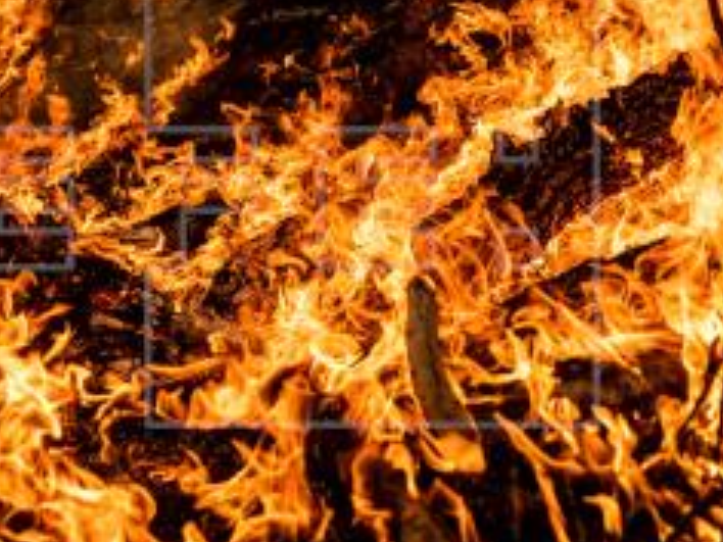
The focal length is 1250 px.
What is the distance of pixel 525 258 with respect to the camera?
5481 mm

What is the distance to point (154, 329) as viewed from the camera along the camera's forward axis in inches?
205

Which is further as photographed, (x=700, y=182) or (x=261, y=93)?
(x=261, y=93)

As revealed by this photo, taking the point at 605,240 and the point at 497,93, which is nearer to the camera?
the point at 605,240

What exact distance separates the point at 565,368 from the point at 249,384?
96 cm

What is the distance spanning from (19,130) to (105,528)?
3.66m

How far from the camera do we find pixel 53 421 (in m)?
3.46

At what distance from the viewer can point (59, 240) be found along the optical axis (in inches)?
239

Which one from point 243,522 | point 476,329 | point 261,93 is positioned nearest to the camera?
point 243,522

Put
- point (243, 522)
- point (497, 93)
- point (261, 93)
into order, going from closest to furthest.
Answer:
point (243, 522), point (497, 93), point (261, 93)

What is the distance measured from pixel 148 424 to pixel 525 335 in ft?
4.28

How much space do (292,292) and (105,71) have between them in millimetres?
5316

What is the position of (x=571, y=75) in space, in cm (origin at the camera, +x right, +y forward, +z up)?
(85, 522, 81)

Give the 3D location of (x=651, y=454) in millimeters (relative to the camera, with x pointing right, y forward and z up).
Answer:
(774, 3535, -493)

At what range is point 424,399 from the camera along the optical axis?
343cm

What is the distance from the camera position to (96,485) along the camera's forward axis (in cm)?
351

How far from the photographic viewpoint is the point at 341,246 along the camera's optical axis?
4822mm

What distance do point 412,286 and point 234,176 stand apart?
229cm

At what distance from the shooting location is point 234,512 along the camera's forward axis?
3.43 meters

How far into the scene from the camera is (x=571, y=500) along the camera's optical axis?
339cm

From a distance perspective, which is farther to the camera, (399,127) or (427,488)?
(399,127)

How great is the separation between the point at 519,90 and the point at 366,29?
8.10 feet

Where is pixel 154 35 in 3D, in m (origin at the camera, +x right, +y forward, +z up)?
(-1.61, 9.56, 1.84)
